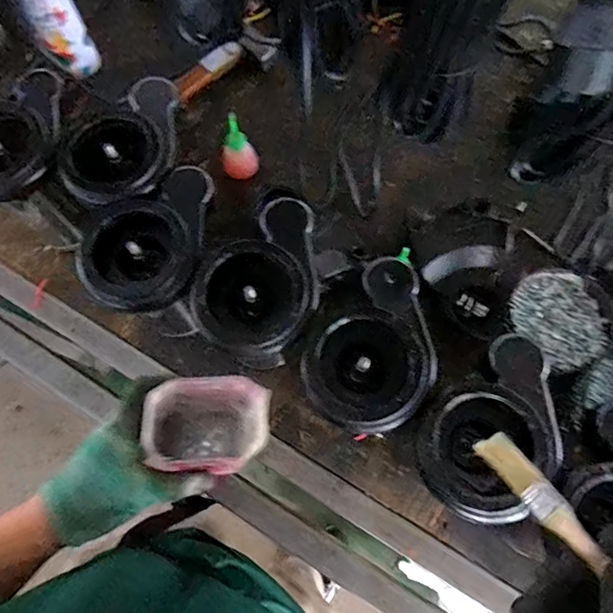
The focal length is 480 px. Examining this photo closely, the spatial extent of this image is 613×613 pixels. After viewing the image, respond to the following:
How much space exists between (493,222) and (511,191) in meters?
0.12

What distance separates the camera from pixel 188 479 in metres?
0.41

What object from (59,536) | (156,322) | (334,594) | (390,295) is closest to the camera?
(59,536)

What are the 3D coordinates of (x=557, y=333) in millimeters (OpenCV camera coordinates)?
(324, 34, 621)

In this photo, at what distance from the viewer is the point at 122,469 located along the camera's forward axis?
1.314 ft

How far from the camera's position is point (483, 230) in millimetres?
616

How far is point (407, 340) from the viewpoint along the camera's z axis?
444 mm

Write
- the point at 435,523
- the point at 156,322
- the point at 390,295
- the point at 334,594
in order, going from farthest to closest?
the point at 334,594
the point at 156,322
the point at 435,523
the point at 390,295

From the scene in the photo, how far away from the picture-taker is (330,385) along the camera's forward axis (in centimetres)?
44.7

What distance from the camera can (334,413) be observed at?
437mm

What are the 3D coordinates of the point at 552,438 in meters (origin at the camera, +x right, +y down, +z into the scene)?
(0.215, 0.116, 0.419)

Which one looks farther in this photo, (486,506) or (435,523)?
(435,523)

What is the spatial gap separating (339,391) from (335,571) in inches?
10.28

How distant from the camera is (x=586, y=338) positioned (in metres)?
0.61

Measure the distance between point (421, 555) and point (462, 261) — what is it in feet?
1.19

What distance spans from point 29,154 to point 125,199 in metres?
0.13

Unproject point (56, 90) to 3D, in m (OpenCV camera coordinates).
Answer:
(-0.299, -0.258, 0.573)

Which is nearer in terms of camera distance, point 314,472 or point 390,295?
point 390,295

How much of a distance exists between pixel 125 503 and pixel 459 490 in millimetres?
280

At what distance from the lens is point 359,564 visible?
22.29 inches

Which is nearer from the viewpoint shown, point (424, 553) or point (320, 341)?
point (320, 341)

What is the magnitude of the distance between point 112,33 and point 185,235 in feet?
1.95

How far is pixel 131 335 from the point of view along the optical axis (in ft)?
2.15
